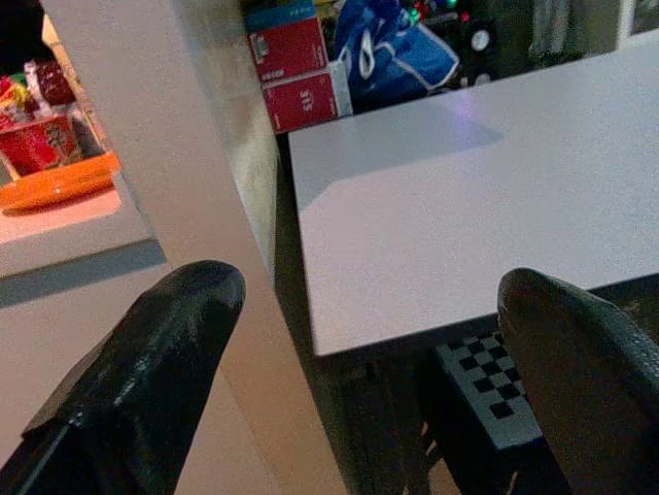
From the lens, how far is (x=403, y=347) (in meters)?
0.29

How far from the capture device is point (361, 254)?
0.39 metres

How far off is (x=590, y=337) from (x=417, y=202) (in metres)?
0.39

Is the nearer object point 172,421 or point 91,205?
point 172,421

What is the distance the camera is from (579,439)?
7.3 centimetres

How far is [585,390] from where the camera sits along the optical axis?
70 millimetres

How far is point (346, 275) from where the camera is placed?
0.36 m

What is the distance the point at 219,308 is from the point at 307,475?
635 mm

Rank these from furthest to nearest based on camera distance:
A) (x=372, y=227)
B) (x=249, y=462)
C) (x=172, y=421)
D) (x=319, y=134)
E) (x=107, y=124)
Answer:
1. (x=319, y=134)
2. (x=249, y=462)
3. (x=372, y=227)
4. (x=107, y=124)
5. (x=172, y=421)

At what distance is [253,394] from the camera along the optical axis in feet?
1.77

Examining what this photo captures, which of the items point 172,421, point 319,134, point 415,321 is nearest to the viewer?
point 172,421

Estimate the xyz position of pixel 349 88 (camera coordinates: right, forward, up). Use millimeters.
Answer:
(35, 915, 349)

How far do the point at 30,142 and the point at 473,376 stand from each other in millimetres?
868

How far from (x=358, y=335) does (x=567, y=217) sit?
216 mm

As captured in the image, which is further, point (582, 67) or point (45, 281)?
point (582, 67)

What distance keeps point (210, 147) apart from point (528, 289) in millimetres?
332

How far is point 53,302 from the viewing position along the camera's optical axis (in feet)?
1.47

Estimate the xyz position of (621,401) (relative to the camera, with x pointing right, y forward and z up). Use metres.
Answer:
(0.043, 0.061, -0.023)

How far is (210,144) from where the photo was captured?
36.8 centimetres

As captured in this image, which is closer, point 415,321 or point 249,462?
point 415,321

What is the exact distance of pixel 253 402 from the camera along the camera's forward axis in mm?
548

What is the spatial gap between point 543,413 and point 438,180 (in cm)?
42.6

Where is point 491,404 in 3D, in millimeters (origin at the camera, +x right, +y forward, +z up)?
(285, 750, -283)
